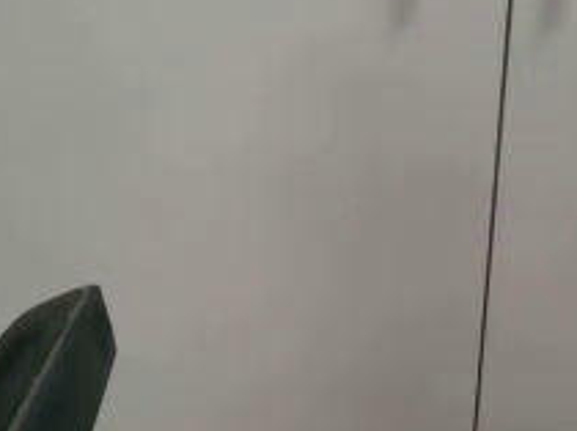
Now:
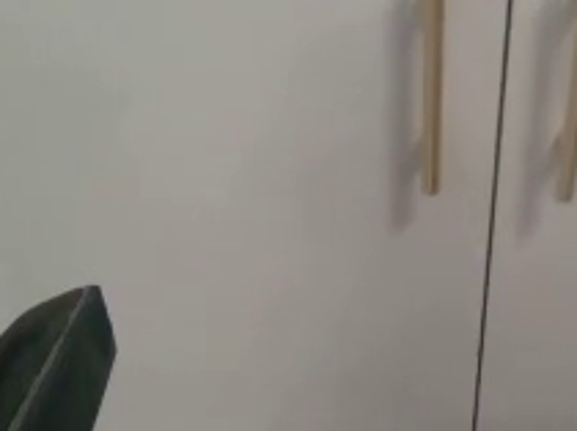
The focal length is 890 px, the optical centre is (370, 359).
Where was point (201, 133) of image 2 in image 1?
out of view
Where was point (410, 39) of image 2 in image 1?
out of view
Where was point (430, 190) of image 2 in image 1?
out of view
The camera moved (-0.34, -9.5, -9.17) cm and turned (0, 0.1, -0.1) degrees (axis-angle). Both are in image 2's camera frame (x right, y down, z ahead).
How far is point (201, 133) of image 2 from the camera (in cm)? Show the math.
Same point in image 1: out of view, so can't triangulate
Depth by eye ≈ 53.4 cm
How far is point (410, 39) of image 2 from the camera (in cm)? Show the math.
Same point in image 1: out of view, so can't triangulate
Depth by eye ≈ 48.0 cm
